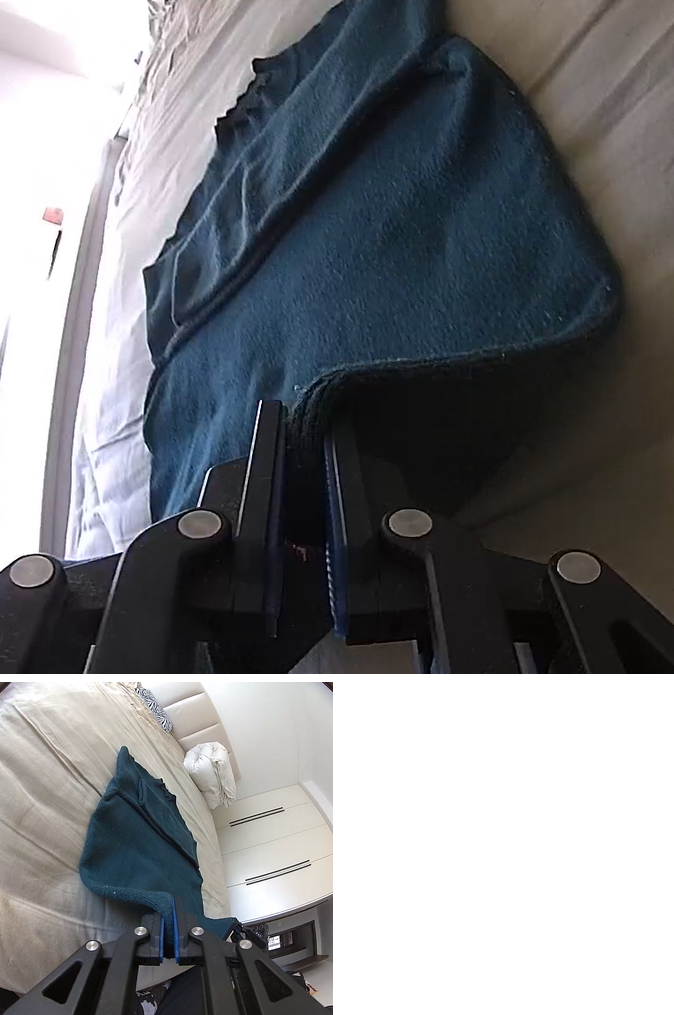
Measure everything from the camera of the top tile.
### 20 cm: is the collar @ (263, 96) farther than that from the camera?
Yes.

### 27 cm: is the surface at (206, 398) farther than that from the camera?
Yes.

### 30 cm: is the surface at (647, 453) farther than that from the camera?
No.

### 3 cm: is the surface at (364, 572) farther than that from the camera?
Yes.

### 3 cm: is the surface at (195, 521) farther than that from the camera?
Yes.

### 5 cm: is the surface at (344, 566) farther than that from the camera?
Yes.

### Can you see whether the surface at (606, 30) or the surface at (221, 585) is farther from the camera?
The surface at (606, 30).

